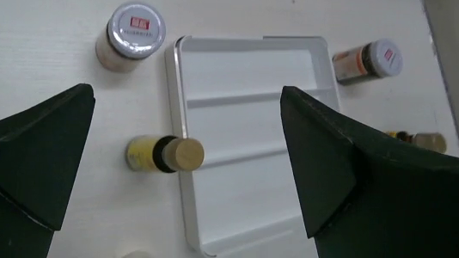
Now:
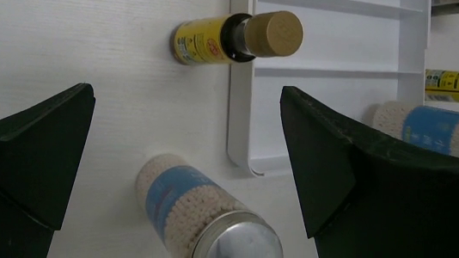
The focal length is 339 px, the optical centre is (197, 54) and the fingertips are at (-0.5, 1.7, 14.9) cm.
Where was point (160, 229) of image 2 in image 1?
out of view
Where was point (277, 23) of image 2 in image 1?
[182, 148]
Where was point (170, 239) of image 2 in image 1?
out of view
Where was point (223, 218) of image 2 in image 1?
out of view
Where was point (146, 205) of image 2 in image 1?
out of view
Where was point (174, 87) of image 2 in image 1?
[133, 192]
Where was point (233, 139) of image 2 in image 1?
[187, 228]
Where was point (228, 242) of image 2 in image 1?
out of view
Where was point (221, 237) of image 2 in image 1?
out of view
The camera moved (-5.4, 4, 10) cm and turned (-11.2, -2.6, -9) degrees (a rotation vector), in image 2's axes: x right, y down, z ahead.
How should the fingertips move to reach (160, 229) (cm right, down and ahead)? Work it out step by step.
In image 1: out of view, so can't triangulate
Depth ≈ 23.9 cm
Right of the camera = (x − centre x) × depth / focal length = (160 − 197) × 23.9 / 339 = -2.6 cm
Down from the camera = (y − centre y) × depth / focal length = (229 − 54) × 23.9 / 339 = 12.3 cm
From the fingertips = (right, down, depth) − fingertips = (-2.6, 12.3, 23.9) − (-0.5, 1.7, 14.9) = (-2.1, 10.6, 9.0) cm
If I closed now, would that point be between the fingertips? no
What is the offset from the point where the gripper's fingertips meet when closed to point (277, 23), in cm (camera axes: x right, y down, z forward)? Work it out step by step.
In image 1: (182, 148)
Lens distortion: small
Corrected for the turn = (182, 148) rotated by (11.2, 2.6, 9) degrees = (189, 77)
Shift in x = 189 − 277 = -88 px
Pixels from centre = 189 − 197 = -8 px
Depth = (focal length × move right − pixels from centre × move ahead) / shift = (339 × (-5.4) − (-8) × 10) / (-88) = (-1830.6 − (-80)) / (-88) = -1750.6 / (-88) = 19.9 cm
Right of the camera = (x − centre x) × depth / focal length = (277 − 197) × 19.9 / 339 = 4.7 cm
Down from the camera = (y − centre y) × depth / focal length = (23 − 54) × 19.9 / 339 = -1.8 cm
From the fingertips = (right, down, depth) − fingertips = (4.7, -1.8, 19.9) − (-0.5, 1.7, 14.9) = (5.2, -3.5, 5.0) cm
If I closed now, would that point be between the fingertips? no
